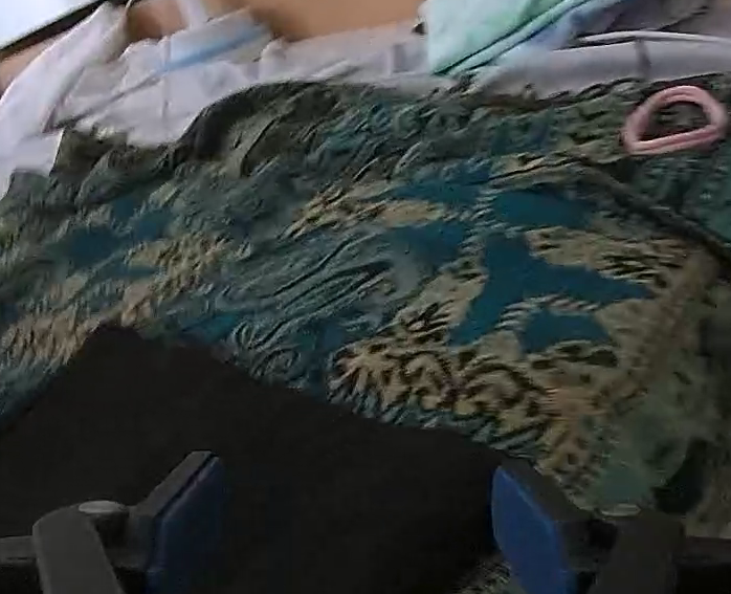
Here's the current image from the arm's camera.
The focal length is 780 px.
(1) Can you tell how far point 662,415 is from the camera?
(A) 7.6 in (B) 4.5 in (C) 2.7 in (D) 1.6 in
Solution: (A) 7.6 in
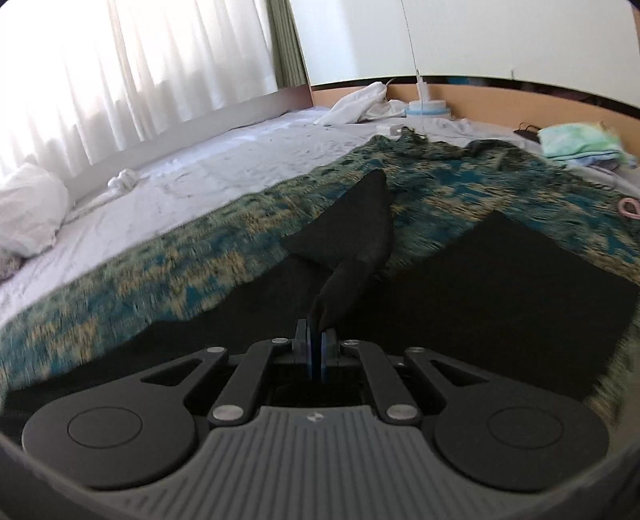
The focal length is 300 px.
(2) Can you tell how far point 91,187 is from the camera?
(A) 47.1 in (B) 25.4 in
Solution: (A) 47.1 in
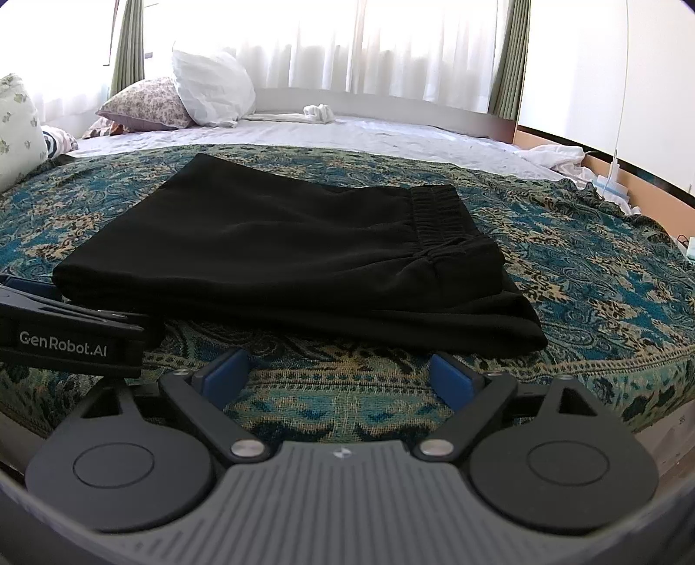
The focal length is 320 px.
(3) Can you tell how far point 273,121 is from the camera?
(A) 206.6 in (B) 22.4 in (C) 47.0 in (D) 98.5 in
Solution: (C) 47.0 in
